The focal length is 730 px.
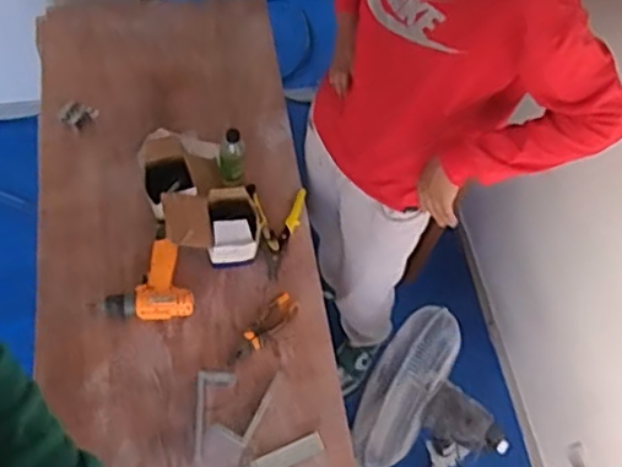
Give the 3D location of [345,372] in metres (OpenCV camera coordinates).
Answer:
(0.090, 0.382, 2.118)

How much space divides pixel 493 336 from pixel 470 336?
0.062 m

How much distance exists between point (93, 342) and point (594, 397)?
1210 mm

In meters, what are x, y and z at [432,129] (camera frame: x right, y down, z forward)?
(0.208, -0.183, 1.280)

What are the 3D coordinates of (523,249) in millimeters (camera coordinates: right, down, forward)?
(544, 34, 1977)

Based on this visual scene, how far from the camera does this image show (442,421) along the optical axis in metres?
1.807

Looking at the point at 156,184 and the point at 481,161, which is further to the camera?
the point at 156,184

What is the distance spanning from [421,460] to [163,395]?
2.842 feet

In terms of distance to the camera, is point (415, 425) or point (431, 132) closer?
point (431, 132)

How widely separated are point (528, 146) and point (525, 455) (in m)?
1.103

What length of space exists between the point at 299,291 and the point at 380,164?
318 mm

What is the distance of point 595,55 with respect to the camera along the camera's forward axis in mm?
1055

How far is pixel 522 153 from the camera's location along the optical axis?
1.178 meters

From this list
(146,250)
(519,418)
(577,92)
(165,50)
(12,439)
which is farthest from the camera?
(519,418)

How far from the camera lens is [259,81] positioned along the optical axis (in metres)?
1.738

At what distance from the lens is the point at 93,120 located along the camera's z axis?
5.395 feet

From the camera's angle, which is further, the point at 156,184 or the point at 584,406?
the point at 584,406

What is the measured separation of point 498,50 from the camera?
1.097 metres

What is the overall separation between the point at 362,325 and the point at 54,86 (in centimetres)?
97.7

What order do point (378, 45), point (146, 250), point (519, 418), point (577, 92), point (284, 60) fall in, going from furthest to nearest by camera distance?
point (284, 60)
point (519, 418)
point (146, 250)
point (378, 45)
point (577, 92)

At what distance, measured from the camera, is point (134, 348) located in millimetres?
1448

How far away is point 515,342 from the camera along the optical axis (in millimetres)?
2037

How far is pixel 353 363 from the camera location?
212.5 centimetres
